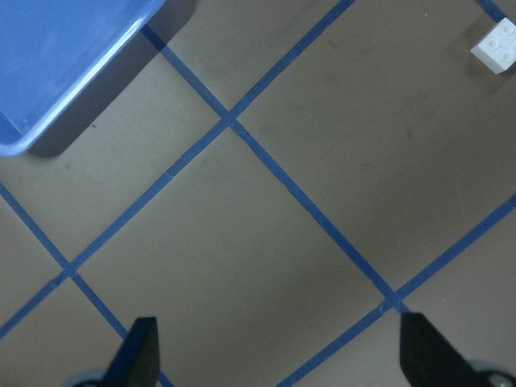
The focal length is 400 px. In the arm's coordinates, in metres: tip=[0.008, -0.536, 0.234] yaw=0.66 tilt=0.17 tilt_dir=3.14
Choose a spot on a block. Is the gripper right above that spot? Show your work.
Block: pixel (498, 50)
Where the gripper would land: (294, 239)
Error right in the image ≈ 0.177 m
Error up in the image ≈ 0.166 m
Image right, in the arm's axes = (cos(yaw), sin(yaw)) = (cos(0.66), sin(0.66)) = (0.790, 0.613)
Image up, in the arm's axes = (-sin(yaw), cos(yaw)) = (-0.613, 0.790)
Move = error right × image right + error up × image up = 0.177 × (0.790, 0.613) + 0.166 × (-0.613, 0.790) = (0.038, 0.240) m
New position = tip + move = (0.008, -0.536) + (0.038, 0.240) = (0.046, -0.296) m
Distance to move = √(0.038² + 0.240²) = 0.243 m
Lined up (within 0.02 m)? 0.243 ≥ 0.02, so no
